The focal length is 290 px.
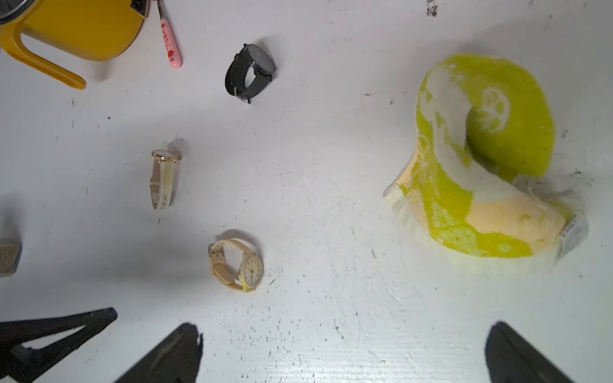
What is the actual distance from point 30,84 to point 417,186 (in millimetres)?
714

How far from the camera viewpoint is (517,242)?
0.603 feet

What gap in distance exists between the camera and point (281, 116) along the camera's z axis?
36.3 centimetres

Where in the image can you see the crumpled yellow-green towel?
(482, 166)

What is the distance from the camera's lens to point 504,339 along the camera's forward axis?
0.08m

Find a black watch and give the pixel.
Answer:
(250, 72)

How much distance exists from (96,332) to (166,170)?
0.17 metres

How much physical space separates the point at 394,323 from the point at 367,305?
3.1 cm

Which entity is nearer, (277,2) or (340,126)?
(340,126)

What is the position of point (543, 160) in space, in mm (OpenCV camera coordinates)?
(182, -22, 202)

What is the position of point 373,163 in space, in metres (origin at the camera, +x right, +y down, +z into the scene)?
(0.074, -0.029, 0.309)

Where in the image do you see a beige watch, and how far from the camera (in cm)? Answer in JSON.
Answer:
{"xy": [163, 177], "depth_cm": 39.8}

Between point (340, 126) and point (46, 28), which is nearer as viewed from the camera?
point (340, 126)

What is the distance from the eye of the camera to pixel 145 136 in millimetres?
458

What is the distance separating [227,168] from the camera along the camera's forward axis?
0.39 m

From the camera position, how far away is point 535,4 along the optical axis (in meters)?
0.25

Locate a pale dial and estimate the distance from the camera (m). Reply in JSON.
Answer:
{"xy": [252, 271], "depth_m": 0.340}

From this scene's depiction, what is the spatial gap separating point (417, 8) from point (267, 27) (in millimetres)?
193

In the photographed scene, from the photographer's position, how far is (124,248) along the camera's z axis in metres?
0.45

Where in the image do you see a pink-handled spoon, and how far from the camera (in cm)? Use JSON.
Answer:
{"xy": [163, 18], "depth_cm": 45.5}

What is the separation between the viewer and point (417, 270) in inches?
11.08

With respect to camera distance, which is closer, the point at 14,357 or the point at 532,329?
the point at 532,329
